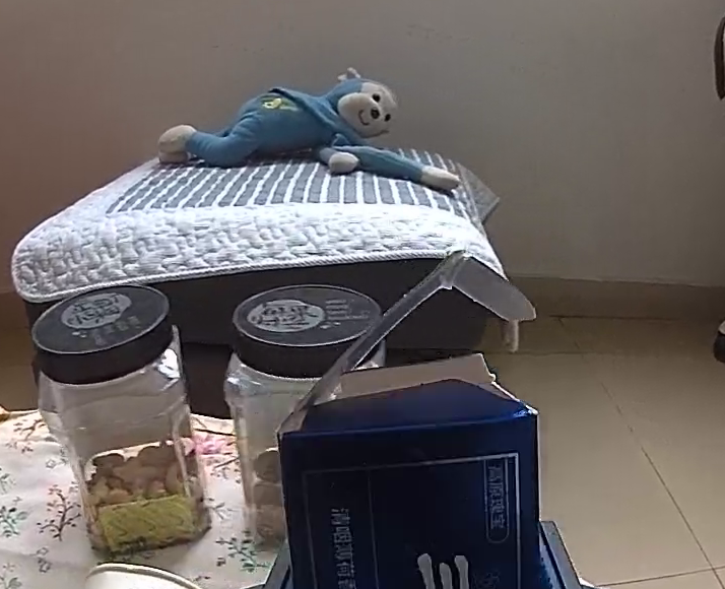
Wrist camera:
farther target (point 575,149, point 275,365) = Point 575,149.
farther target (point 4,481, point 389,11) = Point 389,11.
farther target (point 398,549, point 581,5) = Point 581,5.
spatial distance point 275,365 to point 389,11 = 38 in.
